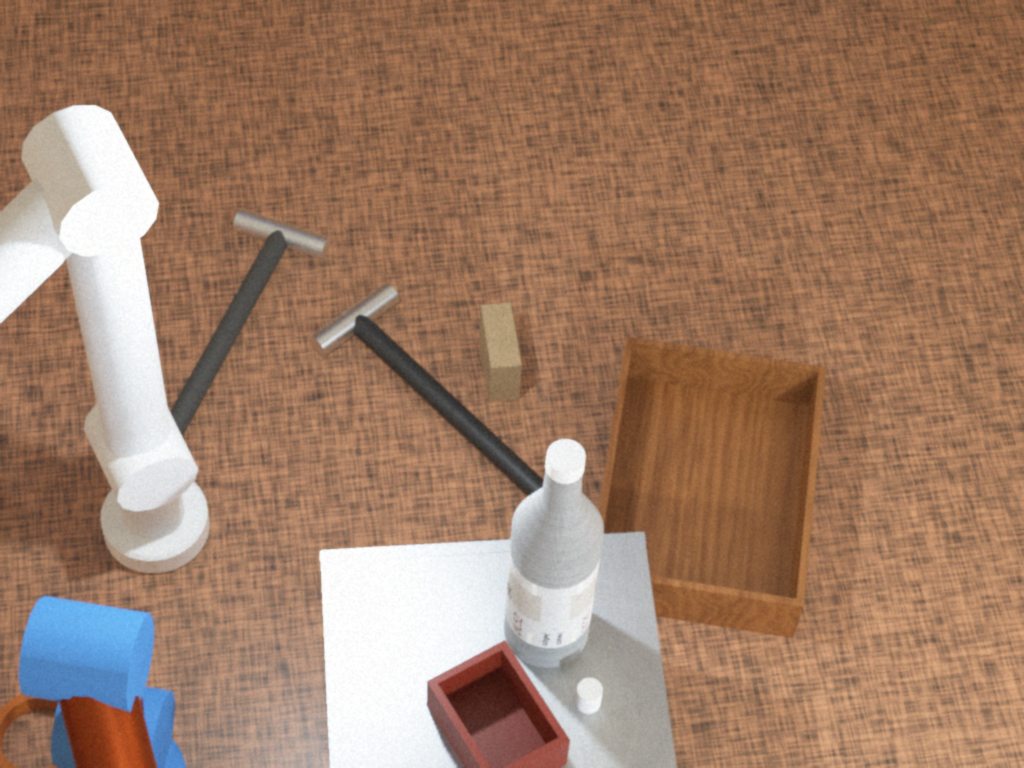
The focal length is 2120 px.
What depth would a depth sensor at the camera report for the bin seen at (717,480)? -> 7.5 ft.
Check which of the box seen at (500,352) and the bottle seen at (553,564) is farther from the camera. -> The box.
Work out how far the hammer seen at (421,381) is from the camera's viewpoint. -> 7.6 ft.
Calculate the distance from the bottle seen at (553,564) to the bin seen at (717,480). -> 1.9 ft.
